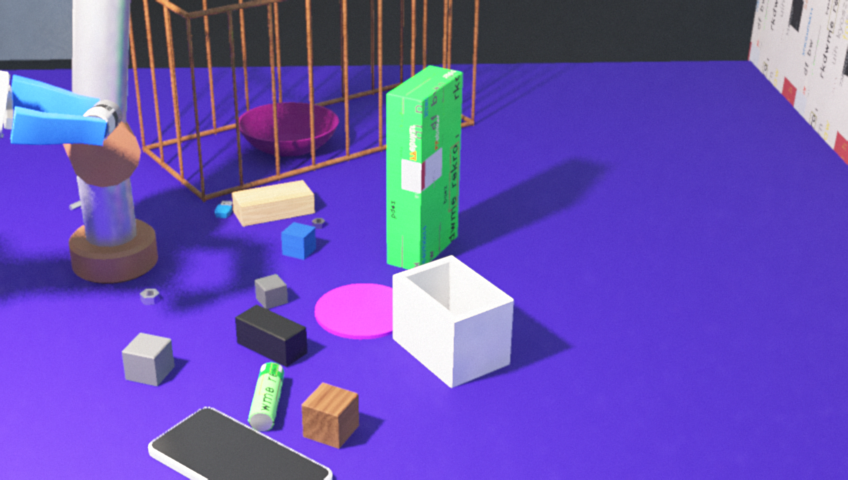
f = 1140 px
1. I'd like the distance from the camera to the cube @ <298, 240>. Give it in centimetres. No need to be exact.
119 cm
2. Next: the point at <139, 54> or the bin @ <445, 333>, which is closer to the camera?
the bin @ <445, 333>
3. I want the one farther from the camera, the point at <198, 460> or the point at <71, 197>.
the point at <71, 197>
4. please estimate depth for the block @ <271, 335>
Give it in centimetres. No need to be exact.
102 cm
5. Is the point at <310, 328> more than 300 cm from where the picture was taken? Write 1 for yes and 0 for no.
0
6. The point at <32, 250> — depth? Give it in centimetres. No need to be exact.
121 cm
7. Is the point at <798, 34> nearer to the camera than the point at <301, 188>, or the other way round?
the point at <301, 188>
8. How far do you reckon the block @ <271, 335> is from the point at <71, 197>? Give it in centimetres. No need to be exact.
42 cm
